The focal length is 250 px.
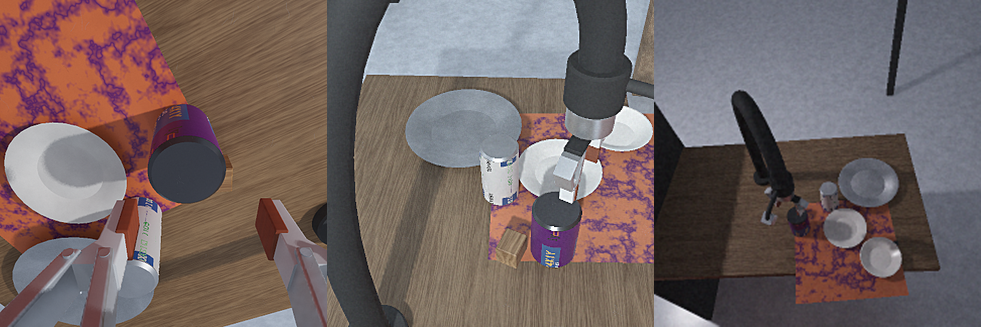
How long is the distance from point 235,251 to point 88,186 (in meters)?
0.272

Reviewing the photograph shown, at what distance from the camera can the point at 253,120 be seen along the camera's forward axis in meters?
0.317

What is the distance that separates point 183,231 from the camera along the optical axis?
41.3 centimetres

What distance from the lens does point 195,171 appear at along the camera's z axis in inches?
8.99

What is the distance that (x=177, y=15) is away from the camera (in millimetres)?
265

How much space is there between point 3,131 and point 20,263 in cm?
22.7

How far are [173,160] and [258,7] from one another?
0.620 ft

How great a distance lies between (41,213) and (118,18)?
284mm

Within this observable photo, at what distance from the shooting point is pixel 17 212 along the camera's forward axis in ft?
1.310

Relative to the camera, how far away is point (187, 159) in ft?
0.729

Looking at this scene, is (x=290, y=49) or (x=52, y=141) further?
(x=52, y=141)

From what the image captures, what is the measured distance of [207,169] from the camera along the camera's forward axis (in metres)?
0.227

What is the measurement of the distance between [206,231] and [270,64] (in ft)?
0.873

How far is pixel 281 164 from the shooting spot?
347 millimetres

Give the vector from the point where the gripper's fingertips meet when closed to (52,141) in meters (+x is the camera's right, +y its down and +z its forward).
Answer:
(-0.162, -0.056, 0.189)

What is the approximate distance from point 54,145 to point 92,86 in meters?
0.097

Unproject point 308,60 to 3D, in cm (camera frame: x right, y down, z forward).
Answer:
(16.9, -12.0, 28.0)

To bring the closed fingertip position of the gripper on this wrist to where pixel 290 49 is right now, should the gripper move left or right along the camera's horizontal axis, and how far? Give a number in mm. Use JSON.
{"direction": "right", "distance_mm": 125}

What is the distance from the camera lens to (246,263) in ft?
1.464

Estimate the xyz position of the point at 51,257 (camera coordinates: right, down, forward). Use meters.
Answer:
(-0.190, 0.161, 0.437)

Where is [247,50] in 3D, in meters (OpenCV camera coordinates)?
(0.096, -0.128, 0.278)
